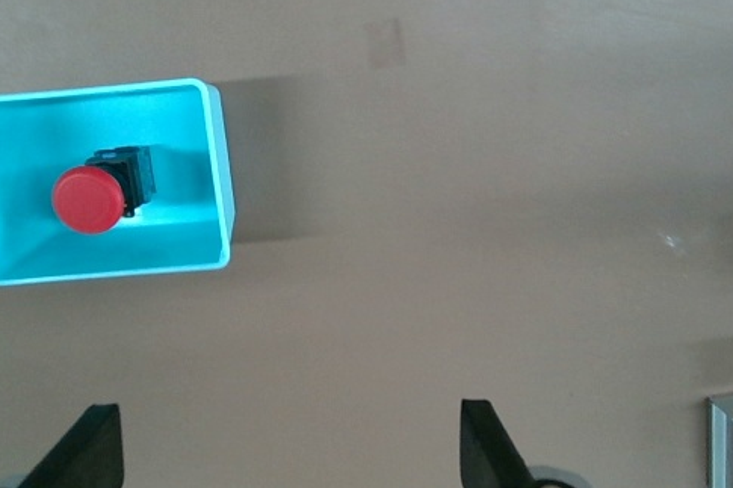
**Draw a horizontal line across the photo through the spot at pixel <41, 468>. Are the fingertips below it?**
no

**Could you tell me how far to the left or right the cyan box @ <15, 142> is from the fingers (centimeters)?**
left: 19.1 cm

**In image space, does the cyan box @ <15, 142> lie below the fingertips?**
no

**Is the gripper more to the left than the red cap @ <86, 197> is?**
no

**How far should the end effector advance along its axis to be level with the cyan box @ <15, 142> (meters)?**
roughly 0.213 m

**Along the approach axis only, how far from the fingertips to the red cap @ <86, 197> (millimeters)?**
roughly 159 mm

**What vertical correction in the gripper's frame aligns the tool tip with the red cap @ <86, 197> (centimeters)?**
up: 4.8 cm

